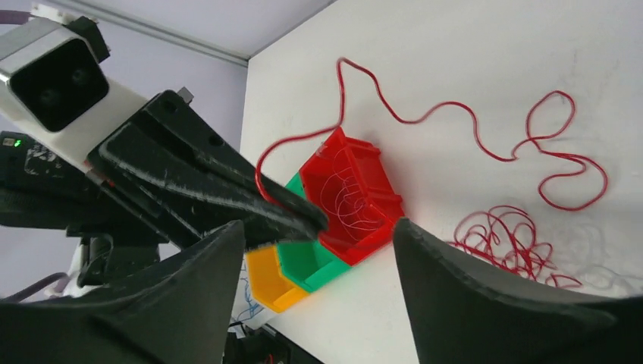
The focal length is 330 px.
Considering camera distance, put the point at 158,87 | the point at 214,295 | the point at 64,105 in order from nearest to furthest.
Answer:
the point at 214,295 < the point at 64,105 < the point at 158,87

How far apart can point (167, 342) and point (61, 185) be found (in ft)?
0.704

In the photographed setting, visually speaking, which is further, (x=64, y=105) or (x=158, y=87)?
(x=158, y=87)

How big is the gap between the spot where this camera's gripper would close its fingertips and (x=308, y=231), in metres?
0.029

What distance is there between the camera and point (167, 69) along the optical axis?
0.914 meters

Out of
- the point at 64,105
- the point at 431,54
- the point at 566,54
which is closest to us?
the point at 64,105

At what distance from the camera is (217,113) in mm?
1000

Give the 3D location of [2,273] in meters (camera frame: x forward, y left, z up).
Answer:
(0.697, 0.684, -0.189)

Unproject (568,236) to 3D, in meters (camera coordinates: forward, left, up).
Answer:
(0.321, -0.244, -0.051)

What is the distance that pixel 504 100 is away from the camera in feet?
1.256

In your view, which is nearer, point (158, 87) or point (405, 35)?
point (405, 35)

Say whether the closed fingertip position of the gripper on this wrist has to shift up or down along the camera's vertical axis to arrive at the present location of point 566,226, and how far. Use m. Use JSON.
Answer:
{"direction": "down", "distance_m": 0.023}

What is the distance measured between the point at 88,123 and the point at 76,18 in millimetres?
55

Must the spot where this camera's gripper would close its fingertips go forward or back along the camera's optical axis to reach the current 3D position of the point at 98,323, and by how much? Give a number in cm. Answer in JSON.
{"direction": "back", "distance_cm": 9.8}

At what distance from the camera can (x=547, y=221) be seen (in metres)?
0.337

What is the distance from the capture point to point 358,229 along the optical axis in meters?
0.537

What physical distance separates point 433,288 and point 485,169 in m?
0.340

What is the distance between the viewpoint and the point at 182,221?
196mm

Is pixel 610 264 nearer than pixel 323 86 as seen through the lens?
Yes

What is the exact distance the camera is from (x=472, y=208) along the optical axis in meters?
0.401

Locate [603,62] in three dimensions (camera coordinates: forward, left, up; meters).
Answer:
(0.313, -0.272, 0.118)

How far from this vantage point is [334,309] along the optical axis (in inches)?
22.78

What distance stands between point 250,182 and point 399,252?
9.1 centimetres

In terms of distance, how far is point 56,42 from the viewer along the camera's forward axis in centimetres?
15.9

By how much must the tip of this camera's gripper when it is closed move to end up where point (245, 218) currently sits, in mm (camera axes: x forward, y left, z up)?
(42, 44, -2)

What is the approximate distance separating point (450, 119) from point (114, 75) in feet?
2.735

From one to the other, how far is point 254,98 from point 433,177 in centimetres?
64.2
